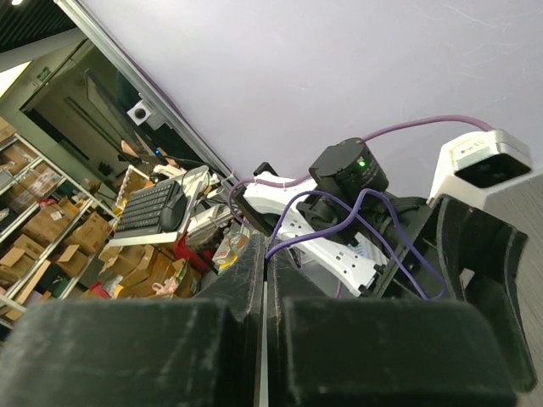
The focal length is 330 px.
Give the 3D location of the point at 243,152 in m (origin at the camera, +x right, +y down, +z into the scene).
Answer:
(-0.072, -0.123, 0.805)

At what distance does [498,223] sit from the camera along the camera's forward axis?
0.889 feet

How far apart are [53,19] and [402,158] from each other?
531.3cm

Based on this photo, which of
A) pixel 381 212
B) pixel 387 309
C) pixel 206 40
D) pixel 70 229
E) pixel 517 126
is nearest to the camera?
pixel 387 309

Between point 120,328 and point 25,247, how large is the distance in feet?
12.680

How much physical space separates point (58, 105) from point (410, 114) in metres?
6.580

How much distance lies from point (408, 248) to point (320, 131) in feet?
1.723

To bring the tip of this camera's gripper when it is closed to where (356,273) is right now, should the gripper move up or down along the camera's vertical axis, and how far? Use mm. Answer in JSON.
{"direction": "down", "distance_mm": 105}

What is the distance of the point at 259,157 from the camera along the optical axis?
31.87 inches

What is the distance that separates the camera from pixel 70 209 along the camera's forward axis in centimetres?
362.0

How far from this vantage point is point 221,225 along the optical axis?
149.1cm

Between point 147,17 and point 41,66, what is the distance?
20.942 ft

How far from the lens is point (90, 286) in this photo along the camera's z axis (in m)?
3.452

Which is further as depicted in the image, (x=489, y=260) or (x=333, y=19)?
(x=333, y=19)

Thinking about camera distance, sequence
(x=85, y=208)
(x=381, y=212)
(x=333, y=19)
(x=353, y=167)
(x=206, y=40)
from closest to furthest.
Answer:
(x=353, y=167) → (x=381, y=212) → (x=333, y=19) → (x=206, y=40) → (x=85, y=208)

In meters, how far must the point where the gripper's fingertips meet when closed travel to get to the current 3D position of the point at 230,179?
0.692

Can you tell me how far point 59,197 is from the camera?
3.659 m

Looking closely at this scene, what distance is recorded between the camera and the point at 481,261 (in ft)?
0.907

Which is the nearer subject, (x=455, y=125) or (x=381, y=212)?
(x=381, y=212)

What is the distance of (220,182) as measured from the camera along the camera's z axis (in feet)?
2.759

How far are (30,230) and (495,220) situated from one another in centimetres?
386.8

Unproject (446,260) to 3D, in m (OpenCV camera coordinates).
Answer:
(0.126, 0.042, 0.239)

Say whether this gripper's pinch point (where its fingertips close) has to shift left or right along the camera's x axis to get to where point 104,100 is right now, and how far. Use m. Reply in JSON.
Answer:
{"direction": "left", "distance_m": 0.313}

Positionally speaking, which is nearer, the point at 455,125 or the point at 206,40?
the point at 206,40

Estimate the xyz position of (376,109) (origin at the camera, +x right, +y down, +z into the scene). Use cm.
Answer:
(22.1, -20.0, 70.8)

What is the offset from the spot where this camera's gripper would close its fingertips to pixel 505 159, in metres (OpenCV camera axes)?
(0.176, -0.050, 0.095)

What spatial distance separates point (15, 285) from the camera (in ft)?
9.579
